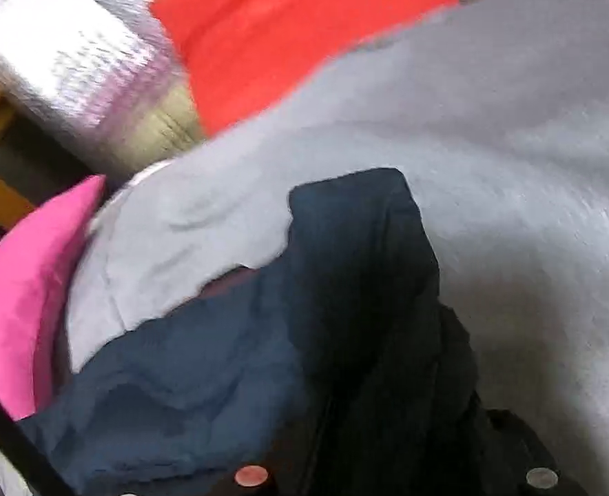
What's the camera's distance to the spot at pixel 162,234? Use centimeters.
Close to 46.3 cm.
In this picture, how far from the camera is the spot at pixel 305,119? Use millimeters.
I'd estimate 382 mm.
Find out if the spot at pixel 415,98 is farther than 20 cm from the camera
yes
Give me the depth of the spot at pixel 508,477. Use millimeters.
70 mm.
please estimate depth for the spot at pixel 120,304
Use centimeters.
I'd say 46.1 cm.
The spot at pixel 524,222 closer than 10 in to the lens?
yes
